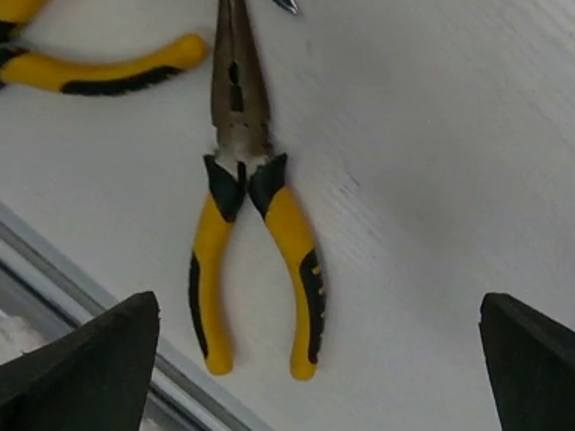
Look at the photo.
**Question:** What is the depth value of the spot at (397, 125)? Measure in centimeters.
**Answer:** ~22.3 cm.

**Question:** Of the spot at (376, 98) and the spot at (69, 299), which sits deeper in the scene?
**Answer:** The spot at (69, 299).

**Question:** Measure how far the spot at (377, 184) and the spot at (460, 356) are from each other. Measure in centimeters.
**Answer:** ~8.2 cm.

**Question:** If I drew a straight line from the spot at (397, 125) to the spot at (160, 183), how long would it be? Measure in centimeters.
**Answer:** ~9.9 cm.

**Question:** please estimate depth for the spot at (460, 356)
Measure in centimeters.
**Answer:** ~24.9 cm.

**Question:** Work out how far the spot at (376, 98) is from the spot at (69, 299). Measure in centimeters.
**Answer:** ~16.5 cm.

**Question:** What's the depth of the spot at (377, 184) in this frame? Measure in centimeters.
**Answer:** ~23.2 cm.

